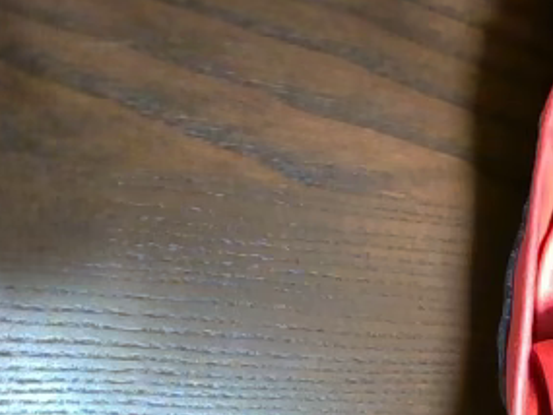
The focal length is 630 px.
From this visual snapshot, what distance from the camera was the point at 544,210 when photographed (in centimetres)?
17.2

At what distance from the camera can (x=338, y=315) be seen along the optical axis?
189 mm

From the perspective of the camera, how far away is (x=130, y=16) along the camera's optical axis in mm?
169

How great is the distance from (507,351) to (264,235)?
0.254 feet

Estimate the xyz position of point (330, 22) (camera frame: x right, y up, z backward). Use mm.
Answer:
(16, 51, -180)

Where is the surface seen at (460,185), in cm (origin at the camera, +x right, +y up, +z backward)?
(5.8, 0.7, -19.4)

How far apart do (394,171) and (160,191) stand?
68 millimetres

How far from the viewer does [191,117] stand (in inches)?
6.86

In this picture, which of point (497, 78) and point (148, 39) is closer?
point (148, 39)

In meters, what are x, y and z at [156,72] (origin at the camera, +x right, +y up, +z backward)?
(-0.030, 0.034, -0.171)

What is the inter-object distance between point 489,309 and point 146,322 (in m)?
0.11

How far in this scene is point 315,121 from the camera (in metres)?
0.18

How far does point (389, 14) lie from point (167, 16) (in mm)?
61

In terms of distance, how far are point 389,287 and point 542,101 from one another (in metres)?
0.08

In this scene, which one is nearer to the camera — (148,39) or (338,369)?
(148,39)

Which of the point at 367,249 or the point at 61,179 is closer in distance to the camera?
the point at 61,179

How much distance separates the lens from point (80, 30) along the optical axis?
16.7 centimetres

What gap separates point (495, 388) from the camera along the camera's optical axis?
205mm

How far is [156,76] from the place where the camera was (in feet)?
0.56

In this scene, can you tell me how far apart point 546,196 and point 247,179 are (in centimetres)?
8.4

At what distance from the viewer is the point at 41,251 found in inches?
6.66
